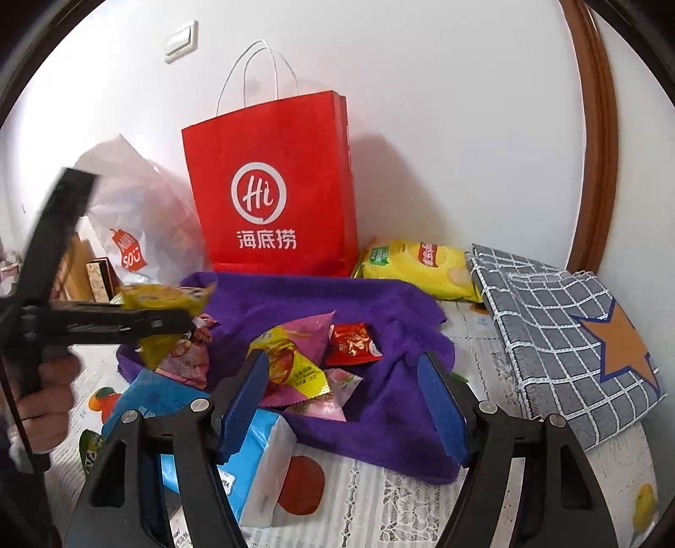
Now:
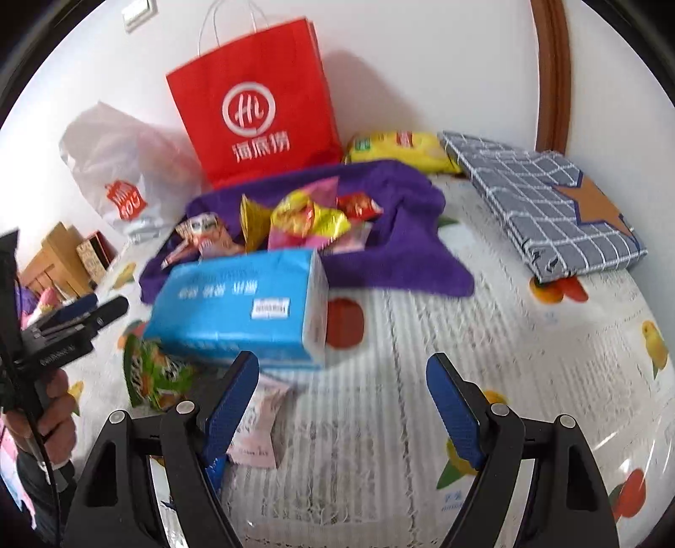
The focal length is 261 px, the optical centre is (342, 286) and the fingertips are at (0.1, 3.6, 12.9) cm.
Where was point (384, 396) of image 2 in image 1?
out of view
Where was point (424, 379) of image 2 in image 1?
out of view
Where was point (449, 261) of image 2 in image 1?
[438, 446]
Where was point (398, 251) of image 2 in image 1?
[380, 431]
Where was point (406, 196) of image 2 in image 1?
[409, 351]
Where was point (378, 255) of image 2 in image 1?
[356, 431]
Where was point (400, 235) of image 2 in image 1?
[389, 407]
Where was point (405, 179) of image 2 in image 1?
[415, 322]
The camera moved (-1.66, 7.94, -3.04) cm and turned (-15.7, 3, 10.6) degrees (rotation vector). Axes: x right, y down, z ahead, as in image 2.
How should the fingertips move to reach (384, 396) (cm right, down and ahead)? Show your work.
In image 1: out of view, so can't triangulate
Depth by eye: about 17.1 cm
Right of the camera: about 3.0 cm
Down from the camera: about 7.7 cm
From the fingertips = (right, down, depth) - fingertips = (3.0, 7.7, 17.1) - (0.1, 3.6, 12.9) = (2.9, 4.1, 4.2) cm
Between the fingers? no
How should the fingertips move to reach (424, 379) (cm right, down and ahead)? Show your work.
In image 1: out of view, so can't triangulate
Depth by eye: about 17.4 cm
Right of the camera: about 5.9 cm
Down from the camera: about 6.7 cm
From the fingertips = (right, down, depth) - fingertips = (5.9, 6.7, 17.4) - (0.1, 3.6, 12.9) = (5.8, 3.1, 4.5) cm
Between the fingers? no
